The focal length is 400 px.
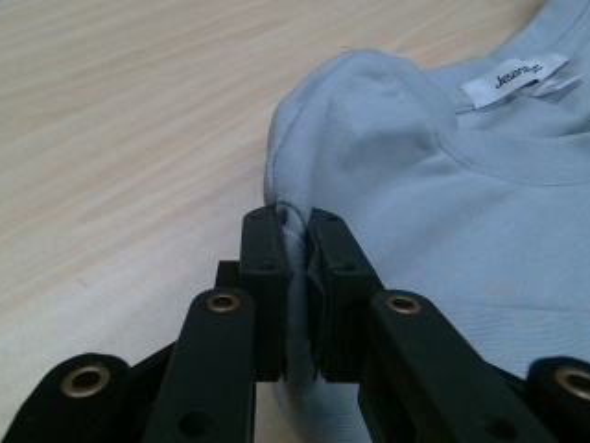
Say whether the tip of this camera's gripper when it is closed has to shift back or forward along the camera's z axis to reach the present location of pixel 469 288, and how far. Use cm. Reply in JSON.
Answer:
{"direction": "forward", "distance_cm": 2.7}

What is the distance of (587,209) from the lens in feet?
0.554

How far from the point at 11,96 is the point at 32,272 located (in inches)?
4.11

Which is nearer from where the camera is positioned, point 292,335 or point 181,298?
point 292,335

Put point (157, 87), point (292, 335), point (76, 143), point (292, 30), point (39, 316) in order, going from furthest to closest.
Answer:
point (292, 30)
point (157, 87)
point (76, 143)
point (39, 316)
point (292, 335)

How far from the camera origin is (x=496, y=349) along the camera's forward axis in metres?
0.126

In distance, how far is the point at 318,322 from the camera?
0.281 ft

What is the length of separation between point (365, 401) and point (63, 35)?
0.247 meters

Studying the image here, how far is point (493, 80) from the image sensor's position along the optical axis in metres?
0.196

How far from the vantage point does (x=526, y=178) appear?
0.570 ft

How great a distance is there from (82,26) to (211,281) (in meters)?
0.180

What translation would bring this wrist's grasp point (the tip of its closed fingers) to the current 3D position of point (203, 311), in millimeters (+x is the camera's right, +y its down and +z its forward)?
(-14, 8, -47)

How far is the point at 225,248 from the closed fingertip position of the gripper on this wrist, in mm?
50

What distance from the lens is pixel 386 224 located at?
151mm

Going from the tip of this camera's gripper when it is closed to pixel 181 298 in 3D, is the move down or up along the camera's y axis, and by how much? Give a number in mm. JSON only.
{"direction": "down", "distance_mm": 21}

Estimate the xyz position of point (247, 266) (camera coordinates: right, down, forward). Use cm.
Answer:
(-0.9, 0.9, 7.7)

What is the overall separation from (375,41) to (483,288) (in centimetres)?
14.9

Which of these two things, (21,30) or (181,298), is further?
(21,30)

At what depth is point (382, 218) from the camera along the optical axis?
152 mm

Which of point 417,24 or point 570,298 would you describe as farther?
point 417,24

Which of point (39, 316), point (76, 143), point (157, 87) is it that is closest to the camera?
point (39, 316)

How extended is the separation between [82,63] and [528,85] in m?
0.224

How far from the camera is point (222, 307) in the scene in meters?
0.068

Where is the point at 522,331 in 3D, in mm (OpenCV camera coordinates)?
(70, 34, 130)

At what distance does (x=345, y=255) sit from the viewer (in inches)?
3.29

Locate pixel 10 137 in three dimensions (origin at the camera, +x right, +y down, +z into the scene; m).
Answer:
(-0.136, -0.040, 0.178)

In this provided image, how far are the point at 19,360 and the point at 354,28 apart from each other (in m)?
0.227
